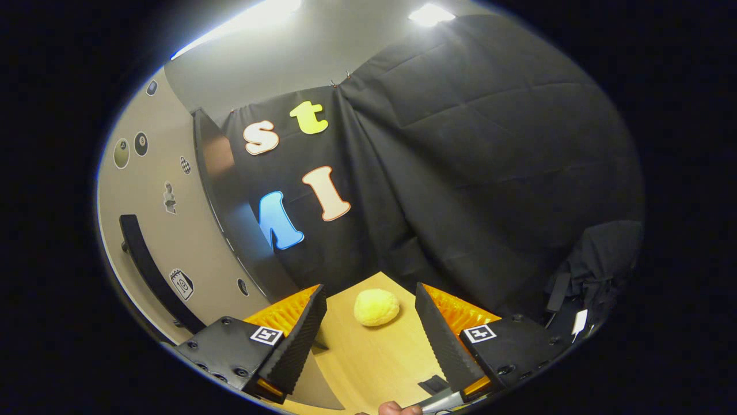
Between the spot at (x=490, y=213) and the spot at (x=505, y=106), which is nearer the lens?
spot at (x=505, y=106)
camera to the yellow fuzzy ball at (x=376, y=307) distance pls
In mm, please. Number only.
511
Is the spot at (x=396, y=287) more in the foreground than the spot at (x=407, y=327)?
no
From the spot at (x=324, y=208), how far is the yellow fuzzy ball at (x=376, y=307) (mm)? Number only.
591
